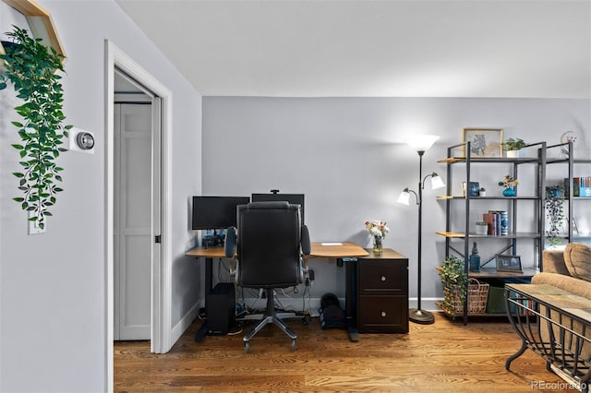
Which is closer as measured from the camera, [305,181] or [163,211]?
[163,211]

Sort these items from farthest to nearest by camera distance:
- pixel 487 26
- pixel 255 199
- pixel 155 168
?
pixel 255 199 → pixel 155 168 → pixel 487 26

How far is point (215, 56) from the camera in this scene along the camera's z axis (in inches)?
93.0

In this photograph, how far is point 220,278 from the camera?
333 centimetres

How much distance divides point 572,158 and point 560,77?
0.88 m

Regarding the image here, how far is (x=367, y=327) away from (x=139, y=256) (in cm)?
222

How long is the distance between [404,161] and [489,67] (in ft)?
3.94

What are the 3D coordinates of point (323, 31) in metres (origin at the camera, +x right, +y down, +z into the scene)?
(0.19, -1.14, 2.00)

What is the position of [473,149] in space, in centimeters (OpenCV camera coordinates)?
(206, -54, 335)

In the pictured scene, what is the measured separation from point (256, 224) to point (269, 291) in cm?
70

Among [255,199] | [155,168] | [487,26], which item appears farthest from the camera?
[255,199]

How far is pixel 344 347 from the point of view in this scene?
2543 millimetres

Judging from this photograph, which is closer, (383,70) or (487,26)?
(487,26)

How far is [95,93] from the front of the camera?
155 centimetres

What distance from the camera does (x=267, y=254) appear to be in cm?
238

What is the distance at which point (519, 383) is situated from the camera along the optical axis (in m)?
2.05

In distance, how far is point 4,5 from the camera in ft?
3.44

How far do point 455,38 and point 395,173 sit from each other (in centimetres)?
159

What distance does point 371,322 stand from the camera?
2791 mm

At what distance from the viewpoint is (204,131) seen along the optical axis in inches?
133

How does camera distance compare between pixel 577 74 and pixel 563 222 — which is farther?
pixel 563 222

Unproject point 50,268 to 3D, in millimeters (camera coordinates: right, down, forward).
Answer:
(-1058, 313, 1247)

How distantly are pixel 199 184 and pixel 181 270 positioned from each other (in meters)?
1.01
